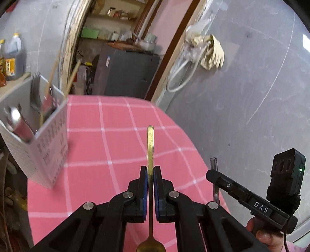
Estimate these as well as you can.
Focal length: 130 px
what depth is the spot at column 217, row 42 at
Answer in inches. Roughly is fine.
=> Looks like 24 inches.
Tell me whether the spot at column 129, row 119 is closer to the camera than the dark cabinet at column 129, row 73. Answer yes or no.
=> Yes.
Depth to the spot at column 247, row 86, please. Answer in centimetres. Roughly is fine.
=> It's about 55 centimetres away.
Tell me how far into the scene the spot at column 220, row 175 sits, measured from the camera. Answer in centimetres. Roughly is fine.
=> Looks like 15 centimetres.
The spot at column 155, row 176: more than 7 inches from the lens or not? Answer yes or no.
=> No.
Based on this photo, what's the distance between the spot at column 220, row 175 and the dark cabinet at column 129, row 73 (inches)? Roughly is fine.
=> That's roughly 46 inches.
